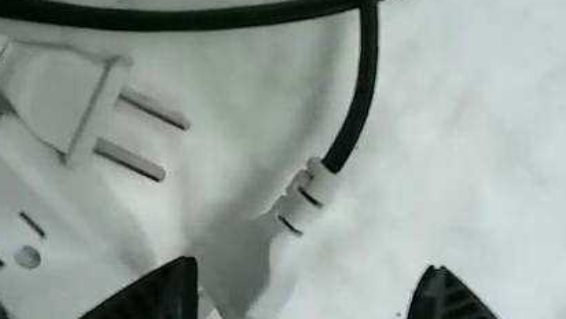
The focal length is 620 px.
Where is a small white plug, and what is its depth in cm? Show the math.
Position in the image: (63, 91)
Edge pixels: (42, 140), (65, 48)
Size in pixels = √((65 - 42)² + (140 - 48)²) = 95 px
True size ≈ 1.8 cm
Depth = focal length × true size / size in pixels = 620 × 1.8 / 95 = 11.7 cm
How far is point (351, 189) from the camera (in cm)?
14.1
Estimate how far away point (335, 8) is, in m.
0.12
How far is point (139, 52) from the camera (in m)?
0.13
